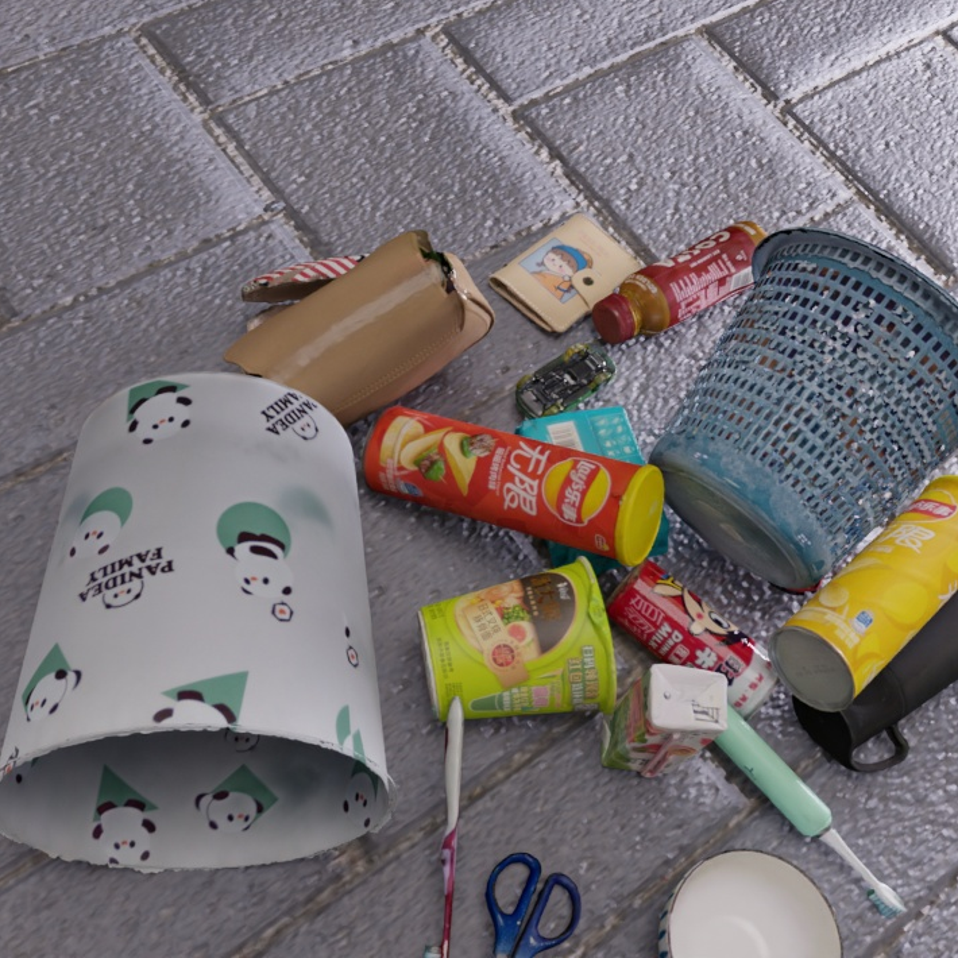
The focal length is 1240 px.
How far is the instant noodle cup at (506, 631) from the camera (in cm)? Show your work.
Edge pixels: (421, 639), (612, 639)
Actual size across the line of sight ≈ 13.2 cm
Size in pixels = 612 - 421 = 191 px
Depth = focal length × actual size / size in pixels = 1240 × 13.2 / 191 = 85.7 cm
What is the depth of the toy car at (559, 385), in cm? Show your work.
Edge pixels: (519, 410), (608, 354)
Actual size across the line of sight ≈ 8.6 cm
Size in pixels = √((608 - 519)² + (410 - 354)²) = 105 px
Depth = focal length × actual size / size in pixels = 1240 × 8.6 / 105 = 101.6 cm
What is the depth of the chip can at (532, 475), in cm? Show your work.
Edge pixels: (366, 447), (659, 519)
Actual size across the line of sight ≈ 21.8 cm
Size in pixels = √((659 - 366)² + (519 - 447)²) = 302 px
Depth = focal length × actual size / size in pixels = 1240 × 21.8 / 302 = 89.5 cm
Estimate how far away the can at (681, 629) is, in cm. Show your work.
Edge pixels: (619, 580), (769, 697)
Actual size across the line of sight ≈ 14.0 cm
Size in pixels = √((769 - 619)² + (697 - 580)²) = 190 px
Depth = focal length × actual size / size in pixels = 1240 × 14.0 / 190 = 91.4 cm
